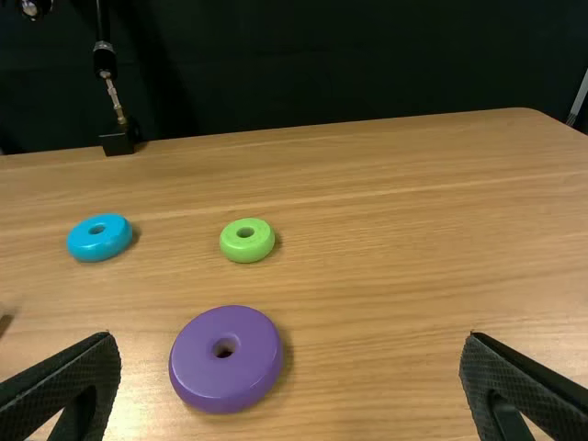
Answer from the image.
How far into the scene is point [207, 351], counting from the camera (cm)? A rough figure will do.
Roughly 24 cm from the viewpoint.
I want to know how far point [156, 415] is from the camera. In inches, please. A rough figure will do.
9 in from the camera.
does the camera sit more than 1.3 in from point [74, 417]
Yep.
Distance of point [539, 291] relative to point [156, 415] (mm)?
Close to 302 mm.
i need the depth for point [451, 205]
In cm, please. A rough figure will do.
I'd say 39 cm.
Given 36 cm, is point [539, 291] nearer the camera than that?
Yep.
